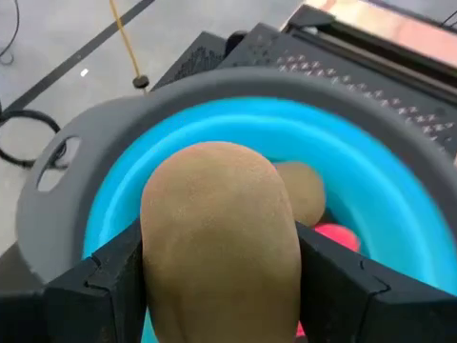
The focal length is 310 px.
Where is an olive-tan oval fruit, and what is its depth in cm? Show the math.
Position in the image: (220, 234)
Endpoints: (143, 242), (297, 242)
Span in the image = 297 − 143 = 154 px
Actual span ≈ 4.1 cm
Distance from the camera = focal length × actual span ÷ span in the image = 310 × 4.1 ÷ 154 = 8.3 cm
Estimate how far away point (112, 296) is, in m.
0.060
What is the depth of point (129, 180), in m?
0.177
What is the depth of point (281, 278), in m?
0.077
